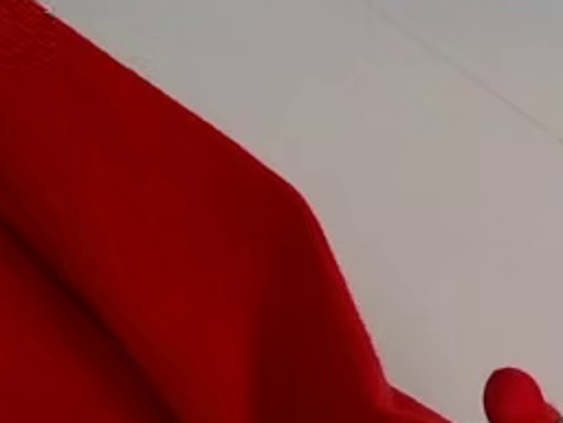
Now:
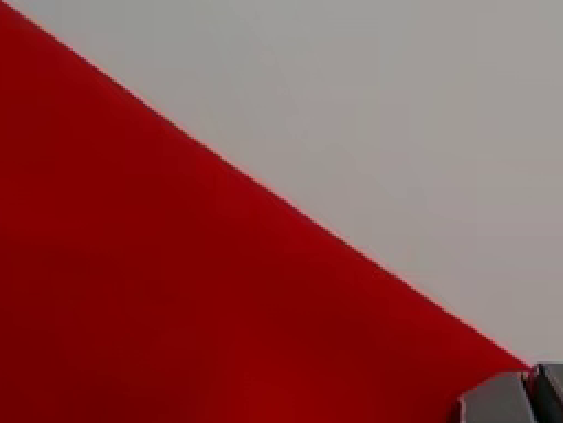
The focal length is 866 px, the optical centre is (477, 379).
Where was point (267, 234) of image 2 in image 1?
[108, 79]
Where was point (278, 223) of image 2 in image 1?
[118, 78]
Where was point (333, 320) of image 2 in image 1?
[122, 120]
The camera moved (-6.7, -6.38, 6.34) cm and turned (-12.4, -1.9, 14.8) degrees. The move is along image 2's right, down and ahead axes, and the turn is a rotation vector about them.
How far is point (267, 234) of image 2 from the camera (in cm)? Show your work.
Same point in image 1: (108, 79)
Lens distortion: small
With the camera's turn undone = (108, 79) rotated by (12.4, 1.9, -14.8) degrees = (15, -28)
Shift in y = -28 − 234 = -262 px
Pixels from centre = -28 − 379 = -407 px
Depth = (focal length × move down − pixels from centre × move ahead) / shift = (866 × (-6.38) − (-407) × 6.34) / (-262) = (-5525.08 − (-2580.38)) / (-262) = -2944.7 / (-262) = 11.2 cm
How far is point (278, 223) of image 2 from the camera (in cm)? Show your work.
Same point in image 1: (118, 78)
Lens distortion: small
With the camera's turn undone = (118, 78) rotated by (12.4, 1.9, -14.8) degrees = (25, -32)
Shift in y = -32 − 223 = -255 px
Pixels from centre = -32 − 379 = -411 px
Depth = (focal length × move down − pixels from centre × move ahead) / shift = (866 × (-6.38) − (-411) × 6.34) / (-255) = (-5525.08 − (-2605.74)) / (-255) = -2919.34 / (-255) = 11.4 cm
